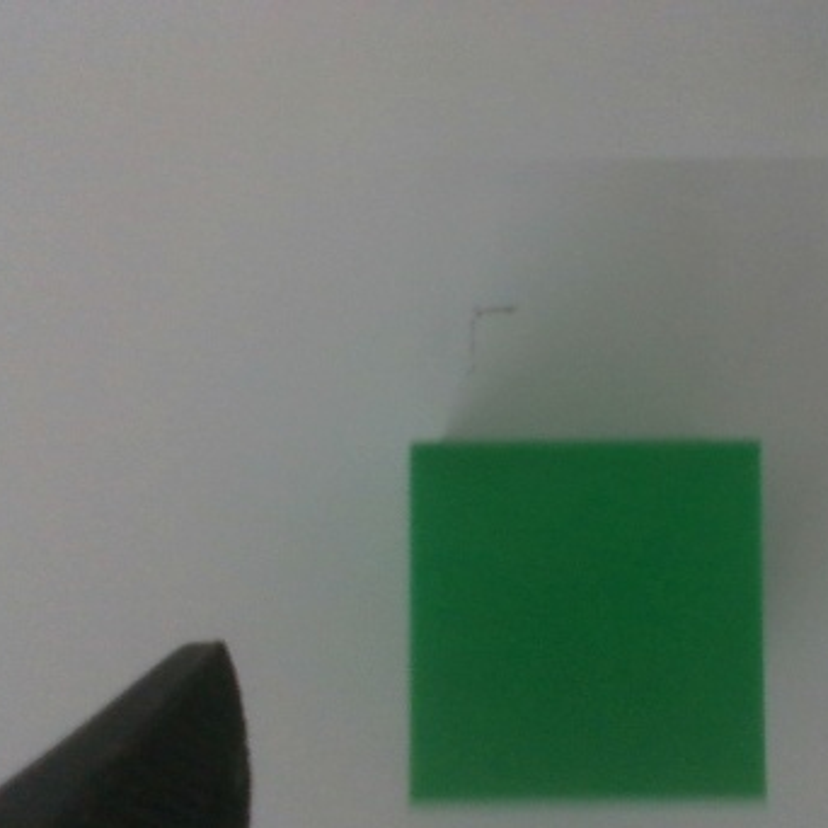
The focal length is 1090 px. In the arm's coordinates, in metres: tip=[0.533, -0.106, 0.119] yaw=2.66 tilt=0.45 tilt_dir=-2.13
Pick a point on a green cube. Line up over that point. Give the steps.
Green cube: at (584, 541)
Going straight down, the gripper lands at: (583, 669)
Gap right in the image ≈ 0.001 m
Gap up in the image ≈ 0.017 m
Image right, in the arm's axes = (cos(yaw), sin(yaw)) = (cos(2.66), sin(2.66)) = (-0.886, 0.463)
Image up, in the arm's axes = (-sin(yaw), cos(yaw)) = (-0.463, -0.886)
Move = gap right × image right + gap up × image up = 0.001 × (-0.886, 0.463) + 0.017 × (-0.463, -0.886) = (-0.009, -0.015) m
Target = tip + move = (0.533, -0.106) + (-0.009, -0.015) = (0.524, -0.121) m
Length of the move = √((-0.009)² + (-0.015)²) = 0.017 m
Lined up already (within 0.02 m)? 0.017 < 0.02, so yes
